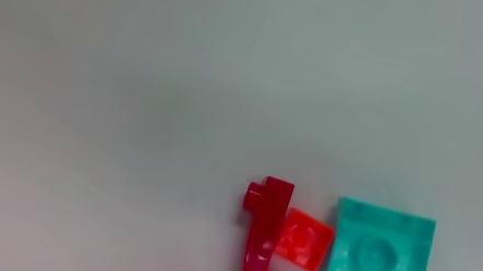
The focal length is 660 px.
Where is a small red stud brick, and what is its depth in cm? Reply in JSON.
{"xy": [300, 242], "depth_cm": 21.3}
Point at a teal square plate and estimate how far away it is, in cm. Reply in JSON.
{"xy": [379, 255], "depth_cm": 21.7}
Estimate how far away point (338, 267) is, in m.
0.215
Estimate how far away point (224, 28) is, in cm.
23.2
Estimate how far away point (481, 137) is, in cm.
23.6
